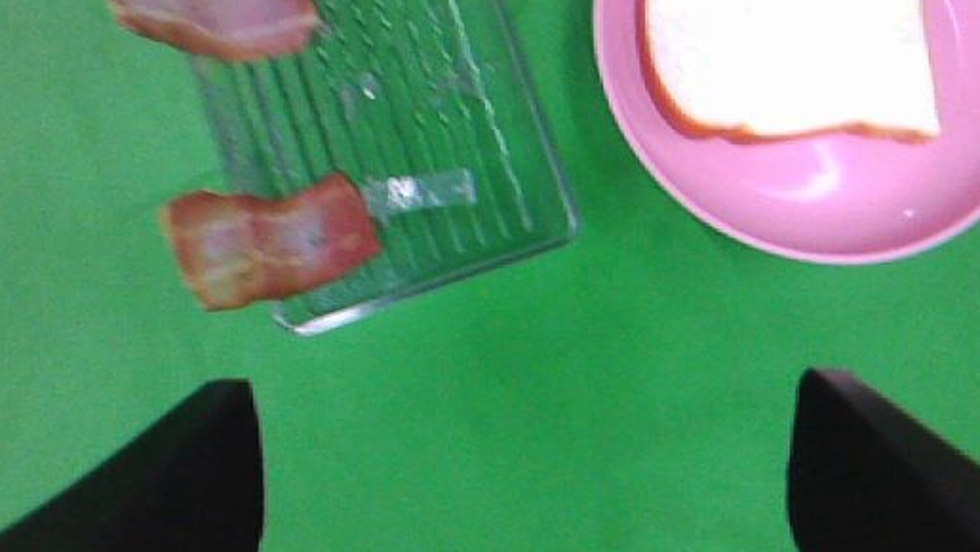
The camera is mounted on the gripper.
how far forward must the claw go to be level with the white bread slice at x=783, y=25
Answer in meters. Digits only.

0.334

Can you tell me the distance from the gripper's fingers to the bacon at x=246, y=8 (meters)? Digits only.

0.366

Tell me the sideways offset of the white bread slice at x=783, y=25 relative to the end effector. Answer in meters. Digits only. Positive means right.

+0.125

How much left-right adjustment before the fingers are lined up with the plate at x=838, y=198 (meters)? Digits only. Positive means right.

+0.154

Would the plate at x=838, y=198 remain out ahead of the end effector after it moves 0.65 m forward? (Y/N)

N

